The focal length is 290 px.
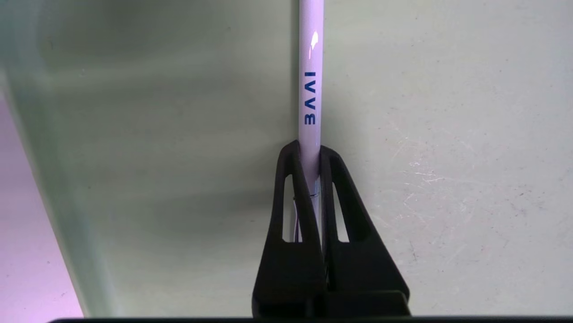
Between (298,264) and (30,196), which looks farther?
(30,196)

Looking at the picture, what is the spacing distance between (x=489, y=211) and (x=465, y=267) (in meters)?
0.031

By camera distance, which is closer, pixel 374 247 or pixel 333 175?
pixel 374 247

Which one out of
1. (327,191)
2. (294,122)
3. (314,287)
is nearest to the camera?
(314,287)

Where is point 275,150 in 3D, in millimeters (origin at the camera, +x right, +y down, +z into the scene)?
(-5, -5, 126)

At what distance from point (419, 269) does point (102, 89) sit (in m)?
0.168

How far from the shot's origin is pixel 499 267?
147 mm

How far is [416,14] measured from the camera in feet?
0.374

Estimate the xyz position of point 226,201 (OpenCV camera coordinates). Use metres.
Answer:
(-0.027, 0.017, 0.131)

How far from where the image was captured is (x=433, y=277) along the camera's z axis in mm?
147

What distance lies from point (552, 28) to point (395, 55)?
65 millimetres

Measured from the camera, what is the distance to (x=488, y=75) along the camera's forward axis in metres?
0.121

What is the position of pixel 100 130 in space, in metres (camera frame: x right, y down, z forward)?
(-0.079, -0.014, 0.121)

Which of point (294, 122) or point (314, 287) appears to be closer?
point (314, 287)

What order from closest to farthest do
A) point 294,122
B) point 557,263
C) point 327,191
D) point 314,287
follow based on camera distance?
point 314,287, point 327,191, point 294,122, point 557,263

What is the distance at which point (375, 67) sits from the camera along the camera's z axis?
119mm

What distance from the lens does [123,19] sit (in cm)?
11.0

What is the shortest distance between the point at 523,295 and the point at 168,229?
0.610ft

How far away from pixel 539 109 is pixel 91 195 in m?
0.203

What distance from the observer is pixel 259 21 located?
0.112 metres

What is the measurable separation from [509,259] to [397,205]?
0.227ft

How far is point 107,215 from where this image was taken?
13.1 centimetres

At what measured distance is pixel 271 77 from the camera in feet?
0.387
